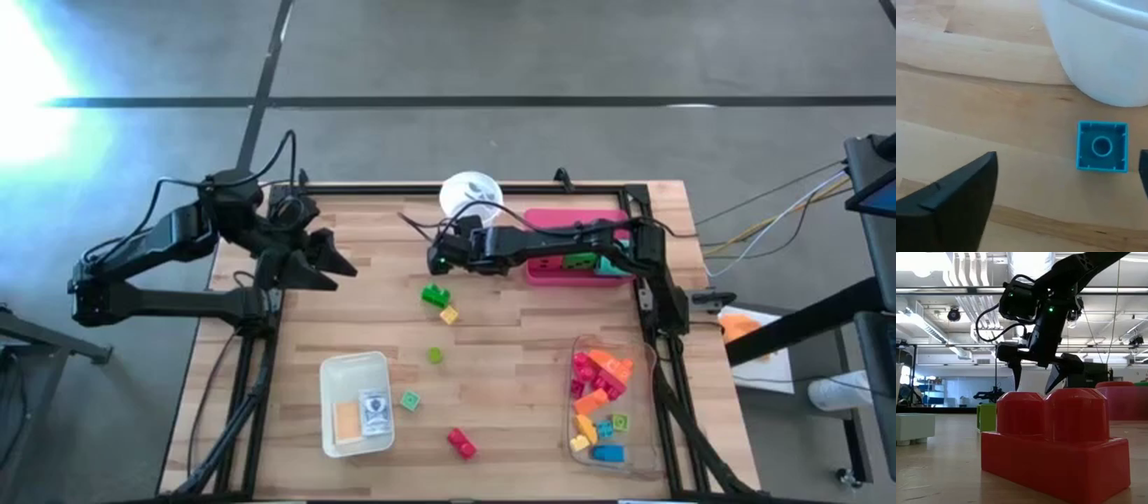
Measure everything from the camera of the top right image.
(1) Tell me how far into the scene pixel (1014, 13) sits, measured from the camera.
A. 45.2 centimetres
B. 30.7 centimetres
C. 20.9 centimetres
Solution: C
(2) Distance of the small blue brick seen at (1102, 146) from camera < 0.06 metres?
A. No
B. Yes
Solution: A
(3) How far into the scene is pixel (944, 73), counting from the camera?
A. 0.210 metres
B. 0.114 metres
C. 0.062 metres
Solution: A
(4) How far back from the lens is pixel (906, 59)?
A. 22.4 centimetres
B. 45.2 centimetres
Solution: A
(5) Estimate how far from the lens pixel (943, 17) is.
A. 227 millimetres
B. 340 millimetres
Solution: A
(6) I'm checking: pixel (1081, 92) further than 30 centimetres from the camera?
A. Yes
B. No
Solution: B
